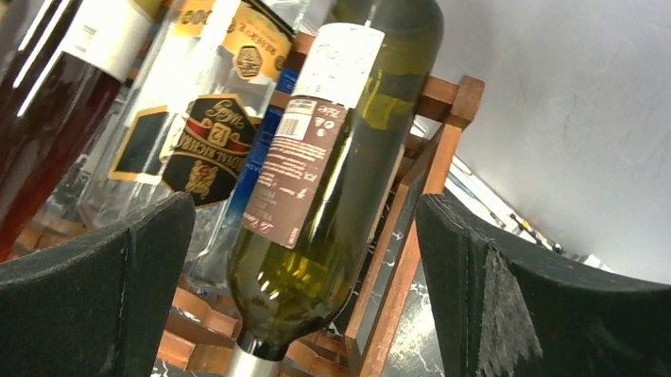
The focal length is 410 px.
forward gap from the jaw tips along the approach axis to the dark green wine bottle seen at [318, 195] (centimetres) = 3.7
fingertips → the wine rack seen at [313, 353] (centimetres) = 16.5
the dark green wine bottle seen at [318, 195] left/right from fingers (centimetres; count right as positive) = +0.4
